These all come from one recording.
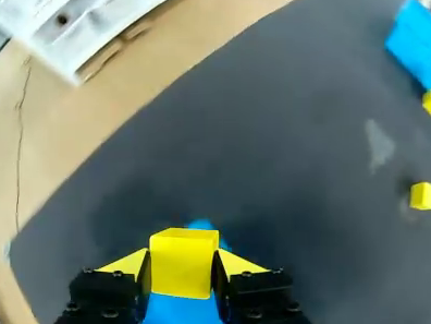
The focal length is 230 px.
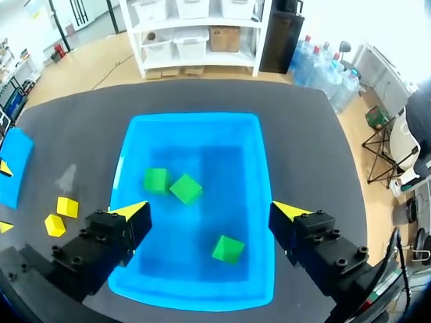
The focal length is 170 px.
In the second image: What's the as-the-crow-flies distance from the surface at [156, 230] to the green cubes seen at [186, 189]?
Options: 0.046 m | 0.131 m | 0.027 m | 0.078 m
0.078 m
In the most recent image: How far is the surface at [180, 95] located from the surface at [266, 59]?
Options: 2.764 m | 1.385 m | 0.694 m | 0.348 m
1.385 m
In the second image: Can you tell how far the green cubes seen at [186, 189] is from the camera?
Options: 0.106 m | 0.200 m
0.200 m
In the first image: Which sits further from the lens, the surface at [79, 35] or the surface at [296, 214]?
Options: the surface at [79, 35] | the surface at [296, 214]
the surface at [79, 35]
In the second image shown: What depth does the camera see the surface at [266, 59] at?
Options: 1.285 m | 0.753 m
1.285 m
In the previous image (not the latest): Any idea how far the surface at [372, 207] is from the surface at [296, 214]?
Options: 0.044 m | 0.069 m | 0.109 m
0.109 m
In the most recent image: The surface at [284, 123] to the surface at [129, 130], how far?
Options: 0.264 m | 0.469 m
0.264 m
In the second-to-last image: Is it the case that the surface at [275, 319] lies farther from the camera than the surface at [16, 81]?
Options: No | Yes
No
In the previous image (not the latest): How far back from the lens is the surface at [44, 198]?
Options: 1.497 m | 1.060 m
1.060 m
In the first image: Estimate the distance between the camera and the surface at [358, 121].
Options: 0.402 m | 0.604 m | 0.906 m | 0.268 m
0.268 m
